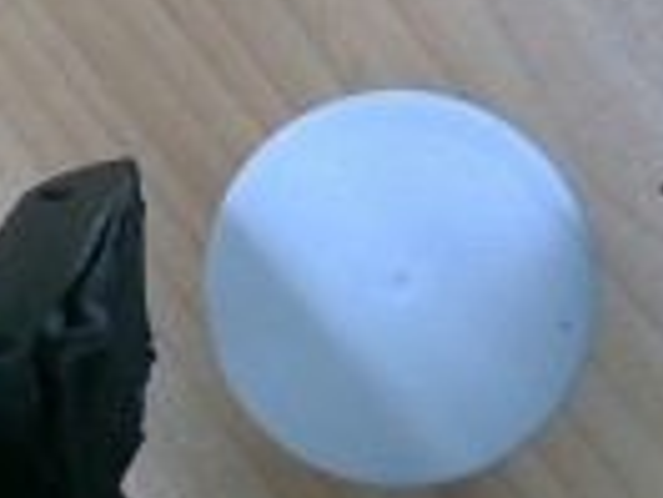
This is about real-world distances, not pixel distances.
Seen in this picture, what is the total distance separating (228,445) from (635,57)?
0.084m

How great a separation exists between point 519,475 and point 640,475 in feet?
0.058

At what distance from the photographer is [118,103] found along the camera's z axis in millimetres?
162

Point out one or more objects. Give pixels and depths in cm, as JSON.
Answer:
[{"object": "white-capped bottle", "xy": [404, 289], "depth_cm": 10.8}]

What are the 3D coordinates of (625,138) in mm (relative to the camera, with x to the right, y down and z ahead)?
(44, -17, 164)

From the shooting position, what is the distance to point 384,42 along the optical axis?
0.535 ft

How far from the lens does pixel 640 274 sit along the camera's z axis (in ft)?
0.537

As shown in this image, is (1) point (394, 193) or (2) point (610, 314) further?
(2) point (610, 314)

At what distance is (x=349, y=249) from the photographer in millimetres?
109

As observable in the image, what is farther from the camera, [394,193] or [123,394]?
[394,193]

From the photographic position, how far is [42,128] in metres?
0.161

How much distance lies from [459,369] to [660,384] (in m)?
0.066

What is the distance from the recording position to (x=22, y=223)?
91 mm

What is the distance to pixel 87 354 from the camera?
0.249 ft

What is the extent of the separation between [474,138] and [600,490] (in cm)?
7.5

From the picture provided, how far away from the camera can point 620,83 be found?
0.165m

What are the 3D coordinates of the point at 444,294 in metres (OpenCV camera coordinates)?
(0.011, 0.004, 0.109)

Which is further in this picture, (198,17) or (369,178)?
(198,17)
